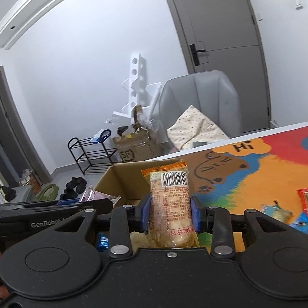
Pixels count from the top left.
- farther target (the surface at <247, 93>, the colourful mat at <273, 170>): The surface at <247, 93>
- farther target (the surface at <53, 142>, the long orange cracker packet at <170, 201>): The surface at <53, 142>
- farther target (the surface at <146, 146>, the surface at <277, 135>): The surface at <146, 146>
